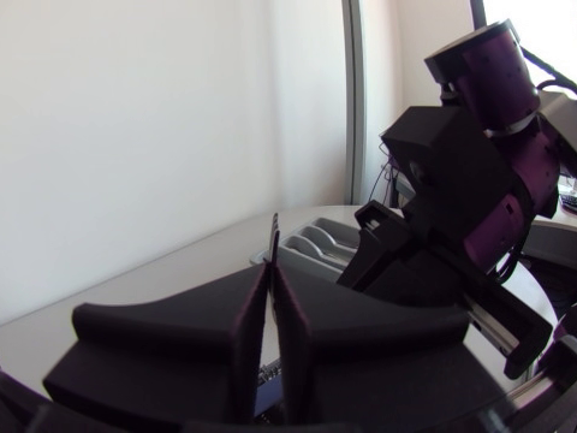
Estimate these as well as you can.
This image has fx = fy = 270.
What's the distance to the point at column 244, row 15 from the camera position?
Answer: 0.686 m, roughly.
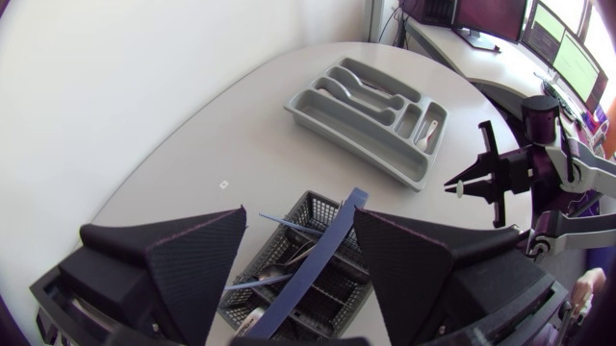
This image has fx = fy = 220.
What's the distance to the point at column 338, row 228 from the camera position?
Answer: 0.183 m, roughly.
